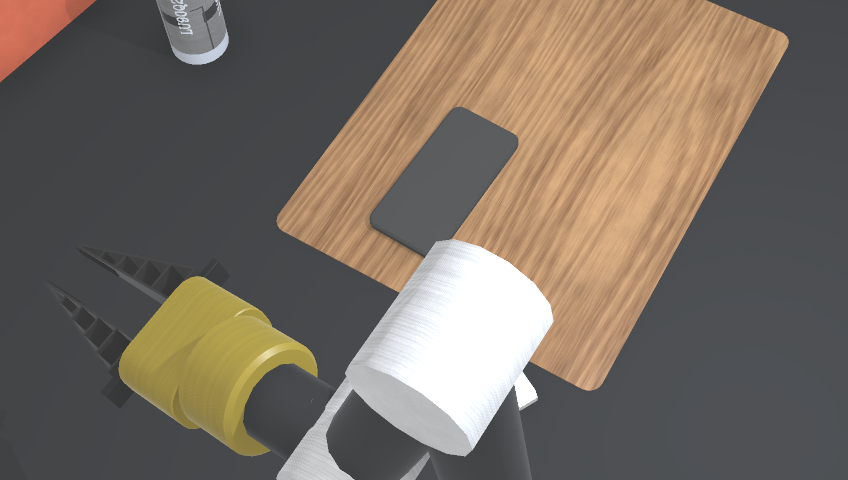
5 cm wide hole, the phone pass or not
No.
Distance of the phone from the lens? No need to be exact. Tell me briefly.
That's 100 cm.
